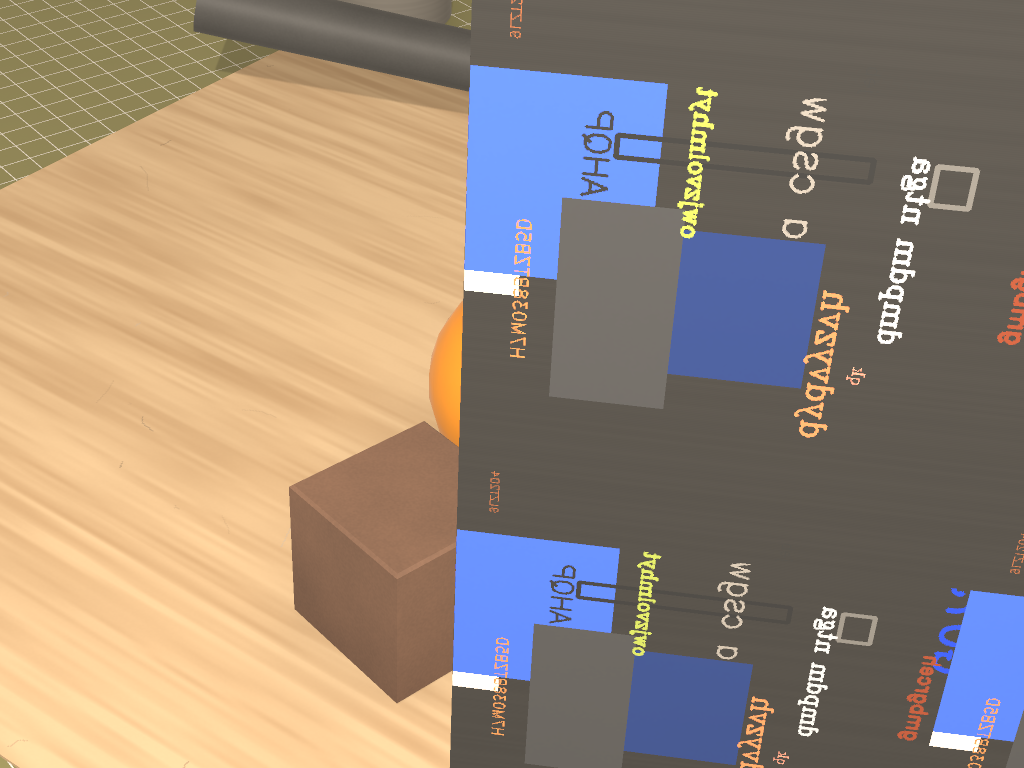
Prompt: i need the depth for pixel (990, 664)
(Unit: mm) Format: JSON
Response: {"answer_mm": 277}

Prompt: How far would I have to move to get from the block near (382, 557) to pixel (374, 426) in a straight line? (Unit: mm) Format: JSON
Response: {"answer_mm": 116}

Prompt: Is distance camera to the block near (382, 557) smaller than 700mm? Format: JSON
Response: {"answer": true}

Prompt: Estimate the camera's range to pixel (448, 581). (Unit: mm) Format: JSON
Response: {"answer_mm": 422}

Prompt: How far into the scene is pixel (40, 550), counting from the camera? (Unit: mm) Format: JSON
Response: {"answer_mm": 473}

